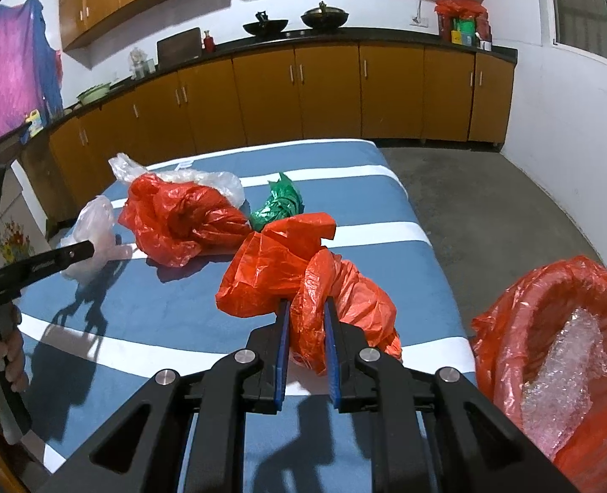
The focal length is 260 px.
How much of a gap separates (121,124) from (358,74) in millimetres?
1695

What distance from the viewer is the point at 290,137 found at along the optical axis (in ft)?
5.17

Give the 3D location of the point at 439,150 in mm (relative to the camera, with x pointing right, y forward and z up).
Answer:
(964, 1578, 677)

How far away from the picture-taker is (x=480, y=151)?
5.144ft

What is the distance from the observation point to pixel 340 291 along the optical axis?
0.371ft

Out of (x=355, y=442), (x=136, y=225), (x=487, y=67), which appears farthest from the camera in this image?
(x=487, y=67)

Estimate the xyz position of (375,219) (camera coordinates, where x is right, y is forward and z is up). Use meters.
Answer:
(0.074, 0.262, 0.028)

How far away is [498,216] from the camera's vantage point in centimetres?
100.5

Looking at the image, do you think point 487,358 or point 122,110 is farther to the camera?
point 122,110

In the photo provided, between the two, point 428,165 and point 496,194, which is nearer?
point 496,194

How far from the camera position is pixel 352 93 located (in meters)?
1.37

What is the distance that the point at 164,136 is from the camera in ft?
5.05

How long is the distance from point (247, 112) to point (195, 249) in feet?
4.98

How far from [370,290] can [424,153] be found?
1.74m

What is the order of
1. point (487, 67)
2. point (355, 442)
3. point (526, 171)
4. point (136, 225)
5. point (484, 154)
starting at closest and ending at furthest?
point (355, 442) < point (136, 225) < point (487, 67) < point (526, 171) < point (484, 154)

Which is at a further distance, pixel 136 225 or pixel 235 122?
pixel 235 122

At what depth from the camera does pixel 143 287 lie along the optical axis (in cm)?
21.9

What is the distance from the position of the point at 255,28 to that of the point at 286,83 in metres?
0.50

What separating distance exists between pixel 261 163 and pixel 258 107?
1293mm

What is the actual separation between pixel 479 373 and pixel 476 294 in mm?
748

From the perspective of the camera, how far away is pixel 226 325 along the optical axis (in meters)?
0.18

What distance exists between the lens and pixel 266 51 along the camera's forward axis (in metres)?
1.20

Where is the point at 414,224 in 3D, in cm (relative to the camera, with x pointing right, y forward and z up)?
(11.3, 25.0, 2.2)
